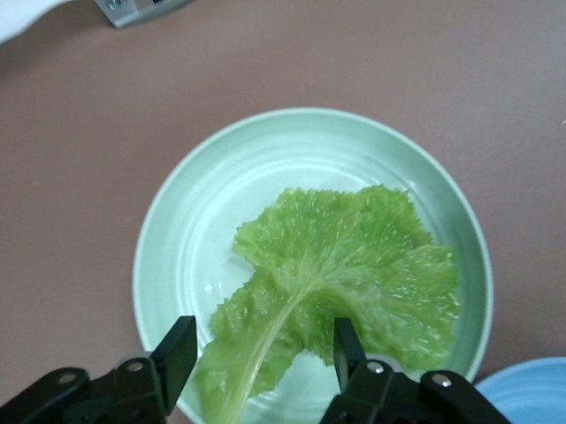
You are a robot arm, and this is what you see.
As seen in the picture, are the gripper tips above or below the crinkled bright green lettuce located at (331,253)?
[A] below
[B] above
[A] below

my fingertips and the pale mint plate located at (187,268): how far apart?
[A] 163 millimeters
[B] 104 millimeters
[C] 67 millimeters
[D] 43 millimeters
[C] 67 millimeters

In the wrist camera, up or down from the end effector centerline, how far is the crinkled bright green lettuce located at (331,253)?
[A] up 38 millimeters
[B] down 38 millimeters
[A] up 38 millimeters

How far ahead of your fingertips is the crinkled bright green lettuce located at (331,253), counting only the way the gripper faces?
33 millimeters

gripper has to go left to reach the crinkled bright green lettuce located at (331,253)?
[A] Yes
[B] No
[B] No

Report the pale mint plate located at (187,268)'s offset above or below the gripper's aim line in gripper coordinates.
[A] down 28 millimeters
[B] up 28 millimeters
[B] up 28 millimeters

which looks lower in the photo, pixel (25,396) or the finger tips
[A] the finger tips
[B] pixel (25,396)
[B] pixel (25,396)

